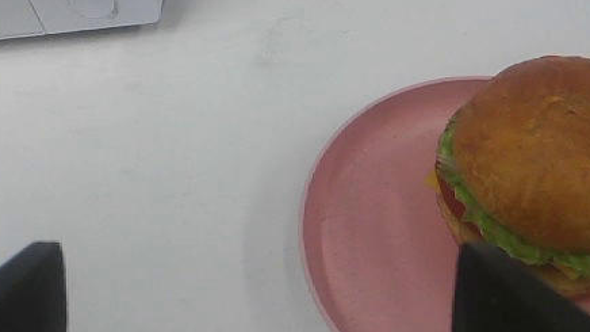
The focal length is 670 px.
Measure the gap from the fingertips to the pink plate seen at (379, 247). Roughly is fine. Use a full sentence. Right now, the pink plate seen at (379, 247) is 28 centimetres from the gripper tips.
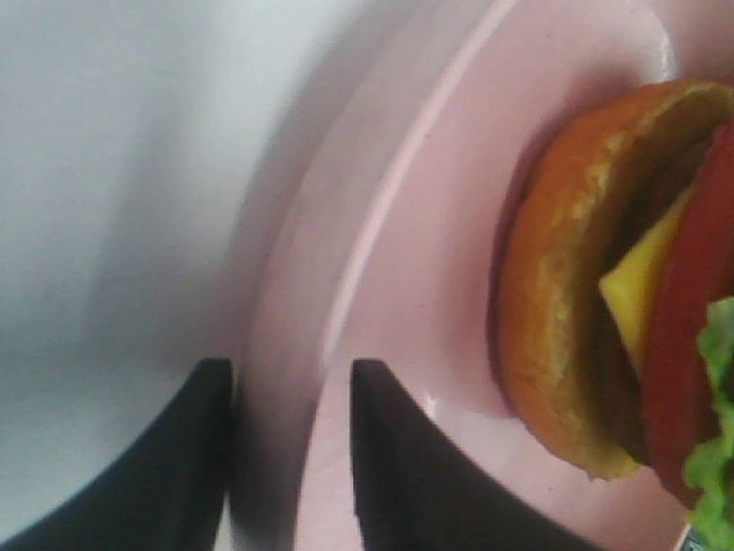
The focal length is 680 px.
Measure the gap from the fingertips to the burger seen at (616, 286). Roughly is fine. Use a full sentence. Right now, the burger seen at (616, 286) is 7 centimetres from the gripper tips.
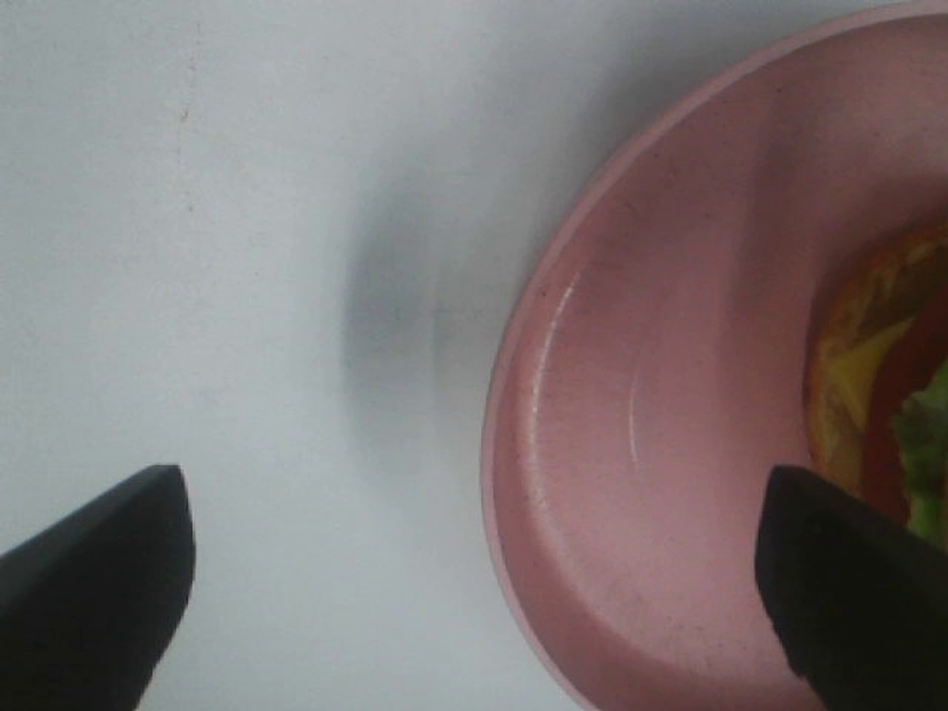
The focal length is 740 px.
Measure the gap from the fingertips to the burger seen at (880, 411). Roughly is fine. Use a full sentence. Right now, the burger seen at (880, 411) is 10 centimetres from the gripper tips.
